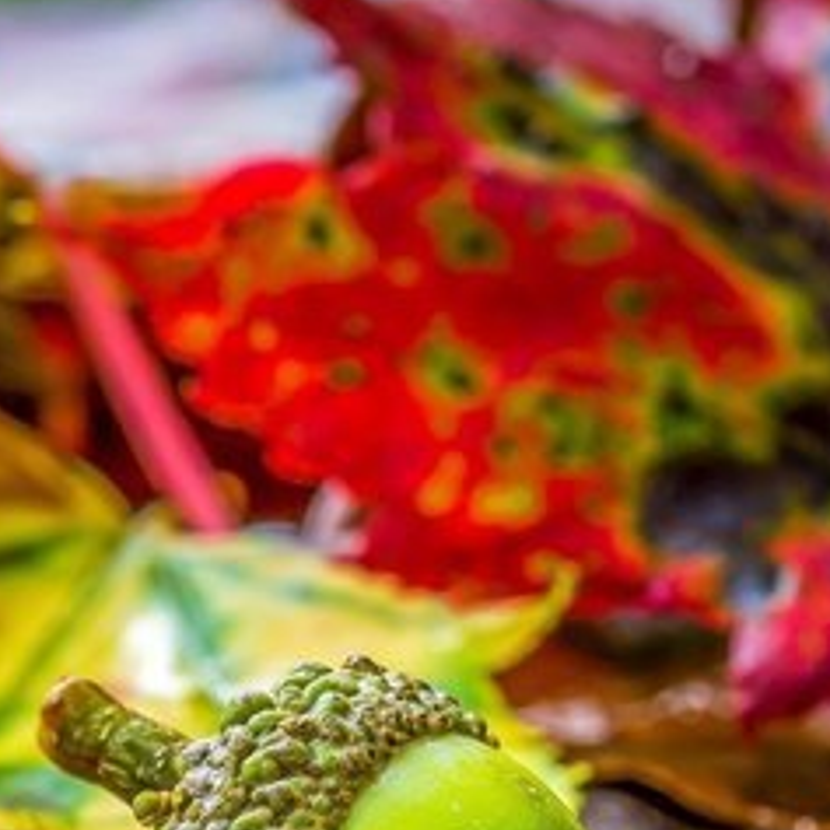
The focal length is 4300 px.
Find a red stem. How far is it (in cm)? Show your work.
Location: (141, 390)
Edge pixels: (54, 225), (215, 534)
Size in pixels = √((215 - 54)² + (534 - 225)²) = 348 px
Actual size ≈ 2.1 cm
Distance from the camera = focal length × actual size / size in pixels = 4300 × 2.1 / 348 = 25.9 cm
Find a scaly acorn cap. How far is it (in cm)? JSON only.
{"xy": [250, 817], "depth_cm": 18.4}
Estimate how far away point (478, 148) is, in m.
0.236
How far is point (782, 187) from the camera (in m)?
0.239
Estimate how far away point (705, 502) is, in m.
0.235
